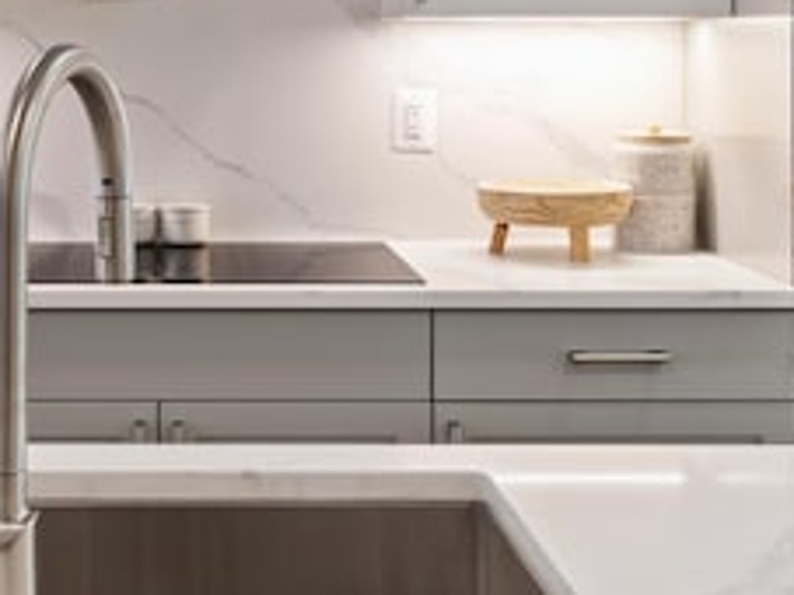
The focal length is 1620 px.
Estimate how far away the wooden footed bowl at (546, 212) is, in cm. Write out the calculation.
Opposite edges: (477, 203), (633, 201)
Physical size ≈ 27.2 cm
Size in the image = √((633 - 477)² + (203 - 201)²) = 156 px
Distance = focal length · physical size / size in the image = 1620 · 27.2 / 156 = 282.5 cm
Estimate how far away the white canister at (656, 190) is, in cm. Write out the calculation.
Opposite edges: (655, 126), (657, 254)
Physical size ≈ 23.6 cm
Size in the image = √((657 - 655)² + (254 - 126)²) = 128 px
Distance = focal length · physical size / size in the image = 1620 · 23.6 / 128 = 298.7 cm
